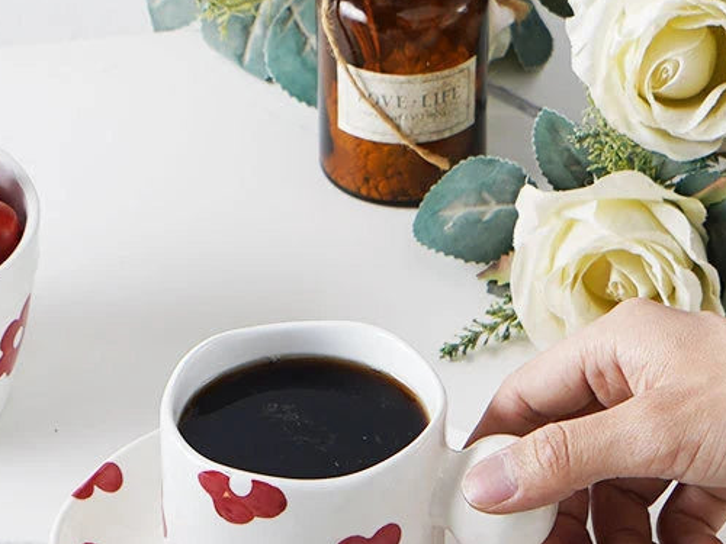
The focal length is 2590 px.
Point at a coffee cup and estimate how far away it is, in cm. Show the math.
Position in the image: (323, 522)
Edge pixels: (163, 505), (555, 517)
Apparent size = sqrt((555 - 163)^2 + (517 - 505)^2) = 392 px
Physical size ≈ 12.2 cm
Depth = focal length * physical size / apparent size = 2590 * 12.2 / 392 = 80.6 cm
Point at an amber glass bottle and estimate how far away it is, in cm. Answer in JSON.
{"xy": [400, 41], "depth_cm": 99.1}
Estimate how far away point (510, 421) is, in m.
0.863
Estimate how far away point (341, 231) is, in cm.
103.8
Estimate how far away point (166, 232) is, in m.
1.043
